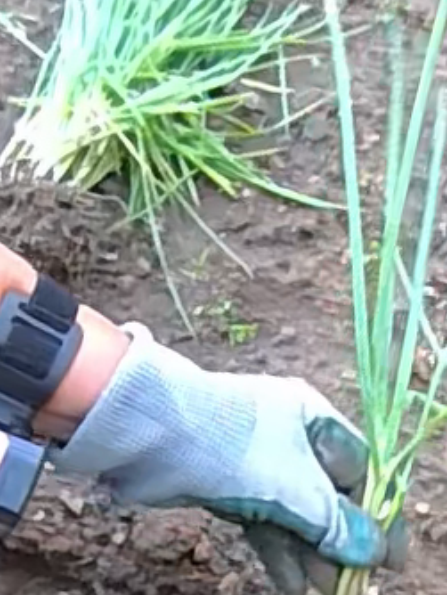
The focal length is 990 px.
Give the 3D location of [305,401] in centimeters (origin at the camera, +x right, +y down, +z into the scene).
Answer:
(3.8, 4.8, 45.4)

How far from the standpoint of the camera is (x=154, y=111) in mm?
780

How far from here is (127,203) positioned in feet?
2.574

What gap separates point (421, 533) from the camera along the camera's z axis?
0.678m

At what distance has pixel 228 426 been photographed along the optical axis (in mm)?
427

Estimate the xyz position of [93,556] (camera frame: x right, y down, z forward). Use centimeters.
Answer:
(-8.9, 17.8, 66.6)

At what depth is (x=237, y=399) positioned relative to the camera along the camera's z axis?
0.439m

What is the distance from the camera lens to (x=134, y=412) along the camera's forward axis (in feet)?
1.346

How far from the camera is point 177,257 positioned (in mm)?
802

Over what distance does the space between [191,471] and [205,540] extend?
0.252 m

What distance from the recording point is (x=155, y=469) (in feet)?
1.382

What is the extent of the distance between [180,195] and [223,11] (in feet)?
0.546

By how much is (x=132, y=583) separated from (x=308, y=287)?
0.267 metres

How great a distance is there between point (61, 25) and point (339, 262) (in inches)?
12.53

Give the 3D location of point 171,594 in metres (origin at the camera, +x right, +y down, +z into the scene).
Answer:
(-0.035, 0.203, 0.661)

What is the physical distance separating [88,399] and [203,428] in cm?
5.1

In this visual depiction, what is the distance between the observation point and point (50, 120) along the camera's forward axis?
80.0cm
